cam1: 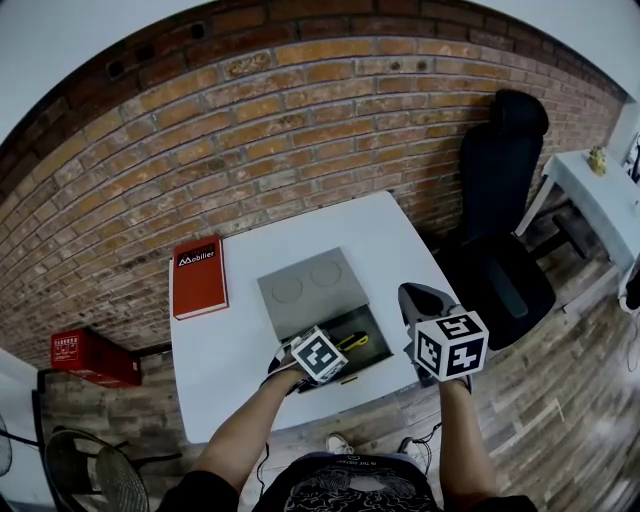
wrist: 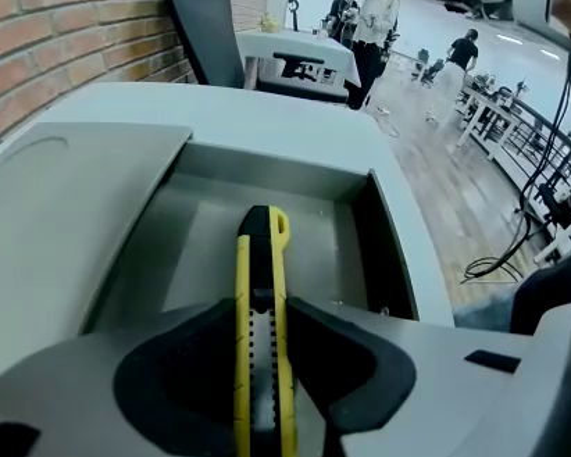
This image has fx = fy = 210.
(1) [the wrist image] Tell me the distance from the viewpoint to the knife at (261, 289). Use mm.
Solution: 108 mm
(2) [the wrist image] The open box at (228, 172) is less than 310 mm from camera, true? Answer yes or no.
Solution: yes
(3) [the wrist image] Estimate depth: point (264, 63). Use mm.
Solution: 1919 mm
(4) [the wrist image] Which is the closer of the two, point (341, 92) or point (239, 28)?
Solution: point (341, 92)
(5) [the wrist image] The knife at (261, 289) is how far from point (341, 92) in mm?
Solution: 522 mm
